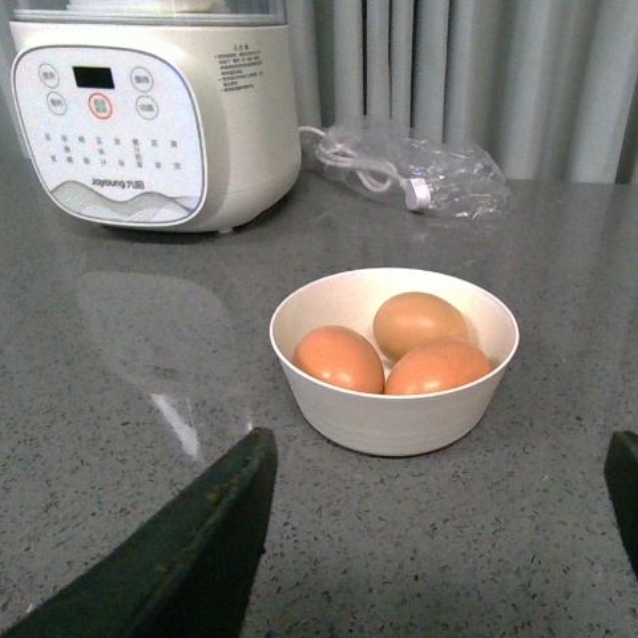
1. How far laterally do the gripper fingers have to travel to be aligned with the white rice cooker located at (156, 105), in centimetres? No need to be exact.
Left: 18 cm
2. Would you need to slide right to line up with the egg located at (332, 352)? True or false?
False
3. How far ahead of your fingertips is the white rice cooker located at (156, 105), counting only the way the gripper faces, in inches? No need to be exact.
13 in
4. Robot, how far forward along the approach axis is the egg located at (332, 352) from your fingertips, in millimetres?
128 mm
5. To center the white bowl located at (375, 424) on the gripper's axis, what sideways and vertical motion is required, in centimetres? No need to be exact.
Left: 1 cm; down: 7 cm
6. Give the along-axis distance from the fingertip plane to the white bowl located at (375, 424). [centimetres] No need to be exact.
9 cm
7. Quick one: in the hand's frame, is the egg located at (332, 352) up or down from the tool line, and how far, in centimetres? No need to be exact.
Down: 6 cm
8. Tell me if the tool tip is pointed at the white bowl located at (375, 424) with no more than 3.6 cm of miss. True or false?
False
